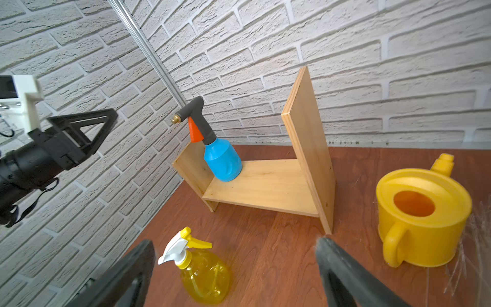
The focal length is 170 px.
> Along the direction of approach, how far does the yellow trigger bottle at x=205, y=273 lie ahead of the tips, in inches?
6.2 inches
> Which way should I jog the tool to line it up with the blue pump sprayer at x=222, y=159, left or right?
left
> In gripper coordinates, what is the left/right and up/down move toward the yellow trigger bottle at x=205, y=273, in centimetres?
left by 6.9 centimetres, down by 29.4 centimetres
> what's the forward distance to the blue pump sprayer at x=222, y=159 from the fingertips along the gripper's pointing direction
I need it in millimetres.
373 millimetres
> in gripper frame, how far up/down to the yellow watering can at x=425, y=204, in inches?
down by 3.5 inches
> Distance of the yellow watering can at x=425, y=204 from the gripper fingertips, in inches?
12.4 inches
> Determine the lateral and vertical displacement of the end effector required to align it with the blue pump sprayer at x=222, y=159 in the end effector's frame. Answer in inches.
left by 1.8 inches, down by 6.1 inches
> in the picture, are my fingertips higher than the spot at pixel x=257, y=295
yes
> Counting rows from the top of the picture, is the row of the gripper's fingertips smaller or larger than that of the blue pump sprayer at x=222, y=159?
larger
